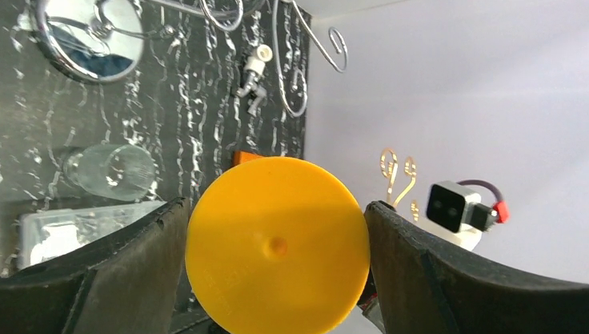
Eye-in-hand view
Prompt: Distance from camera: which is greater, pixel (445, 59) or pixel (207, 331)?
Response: pixel (445, 59)

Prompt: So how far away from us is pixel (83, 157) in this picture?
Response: 18.3 inches

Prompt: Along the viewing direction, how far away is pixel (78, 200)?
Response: 18.3 inches

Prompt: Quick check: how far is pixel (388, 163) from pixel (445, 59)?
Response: 11.0 inches

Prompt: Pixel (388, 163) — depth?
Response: 34.8 inches

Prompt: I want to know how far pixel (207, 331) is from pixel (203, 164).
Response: 13.4 inches

